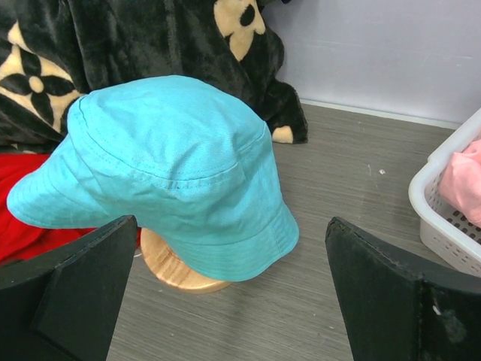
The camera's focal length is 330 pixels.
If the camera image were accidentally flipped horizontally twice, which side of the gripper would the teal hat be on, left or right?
Left
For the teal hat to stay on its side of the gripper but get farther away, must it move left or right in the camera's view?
Left
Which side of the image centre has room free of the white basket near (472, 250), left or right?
Left
